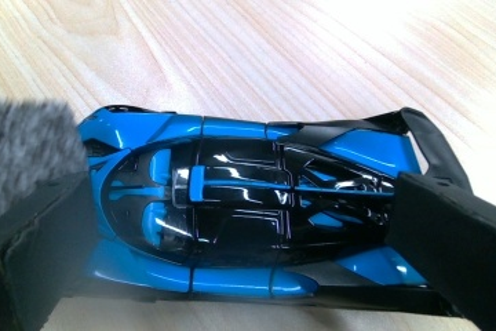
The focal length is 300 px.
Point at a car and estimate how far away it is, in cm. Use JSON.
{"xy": [244, 204], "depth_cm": 8.9}
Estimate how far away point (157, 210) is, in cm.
9.3
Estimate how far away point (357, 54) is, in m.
0.166
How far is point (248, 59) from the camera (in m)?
0.160
